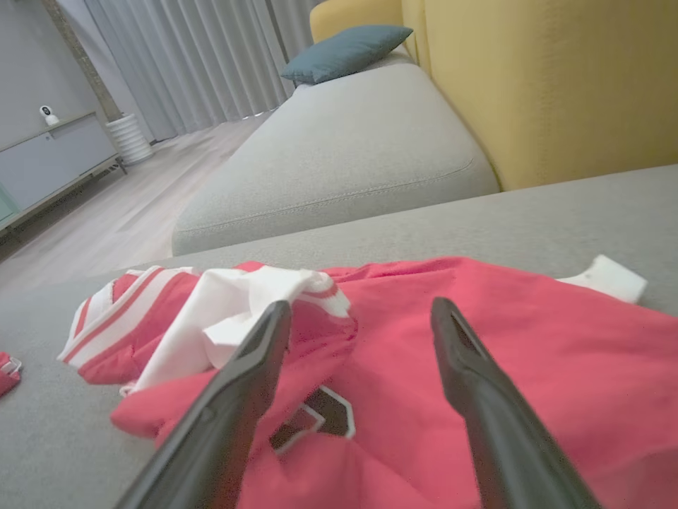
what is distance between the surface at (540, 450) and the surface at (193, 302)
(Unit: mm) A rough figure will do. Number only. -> 169
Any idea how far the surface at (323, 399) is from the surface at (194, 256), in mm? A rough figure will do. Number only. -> 292
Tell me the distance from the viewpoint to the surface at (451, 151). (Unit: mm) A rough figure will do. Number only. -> 551
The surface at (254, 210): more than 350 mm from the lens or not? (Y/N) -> Y
